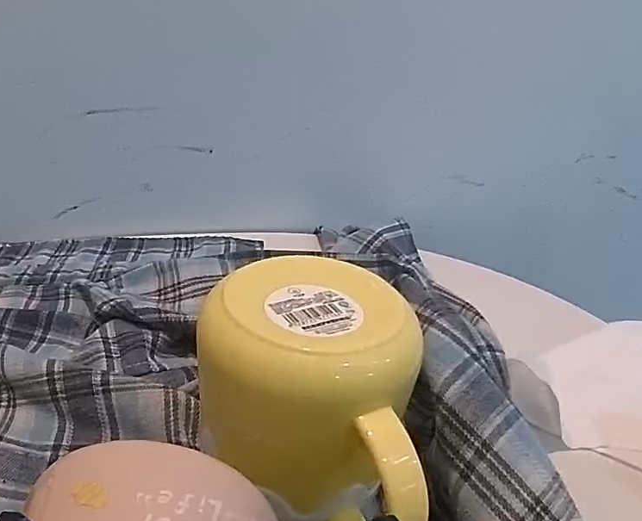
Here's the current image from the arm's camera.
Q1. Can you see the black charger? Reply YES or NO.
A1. NO

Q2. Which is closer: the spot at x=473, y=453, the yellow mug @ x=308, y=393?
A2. The yellow mug @ x=308, y=393, by the look of it.

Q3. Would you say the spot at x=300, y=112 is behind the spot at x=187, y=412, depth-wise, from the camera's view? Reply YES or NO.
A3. YES

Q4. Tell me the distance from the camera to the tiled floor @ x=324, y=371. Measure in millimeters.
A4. I can't find the tiled floor in this picture.

